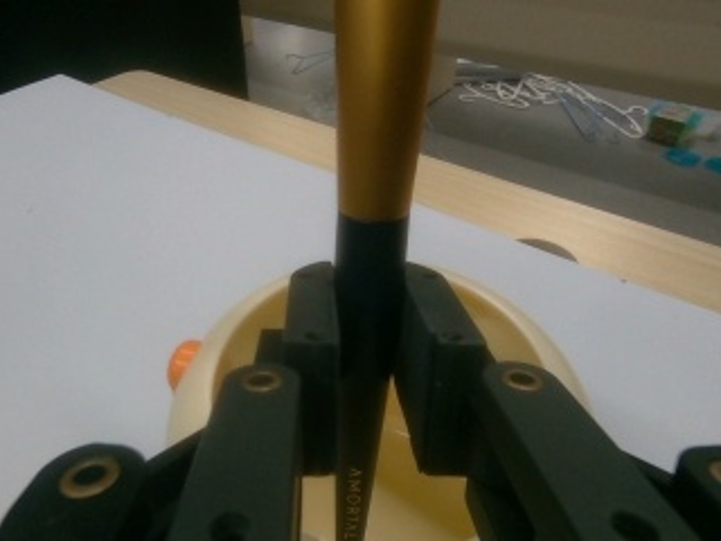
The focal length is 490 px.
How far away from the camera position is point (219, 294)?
276 millimetres

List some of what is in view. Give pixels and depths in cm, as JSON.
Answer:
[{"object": "upright brush", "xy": [379, 170], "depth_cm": 7.7}]

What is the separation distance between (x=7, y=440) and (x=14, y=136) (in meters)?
0.33

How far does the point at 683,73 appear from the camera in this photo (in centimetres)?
126.9

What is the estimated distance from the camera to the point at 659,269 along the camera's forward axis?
0.34m

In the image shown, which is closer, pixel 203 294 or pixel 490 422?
pixel 490 422

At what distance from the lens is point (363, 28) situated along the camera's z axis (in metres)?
0.07

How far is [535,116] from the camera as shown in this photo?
1.95 meters

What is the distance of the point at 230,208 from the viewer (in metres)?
0.34

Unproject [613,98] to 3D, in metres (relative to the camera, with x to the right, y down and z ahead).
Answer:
(1.028, -0.704, 2.087)

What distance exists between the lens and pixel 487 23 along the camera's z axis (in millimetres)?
1387

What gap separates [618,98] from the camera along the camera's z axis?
2088 mm

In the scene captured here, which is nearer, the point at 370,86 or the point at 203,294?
the point at 370,86

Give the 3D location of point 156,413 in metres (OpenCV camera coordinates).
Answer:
(-0.093, 0.066, 0.217)

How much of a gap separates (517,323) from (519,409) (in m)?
0.07

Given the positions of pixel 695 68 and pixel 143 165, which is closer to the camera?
pixel 143 165

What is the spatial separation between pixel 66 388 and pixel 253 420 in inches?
8.34

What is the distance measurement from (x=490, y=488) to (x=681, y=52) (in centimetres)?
150.0
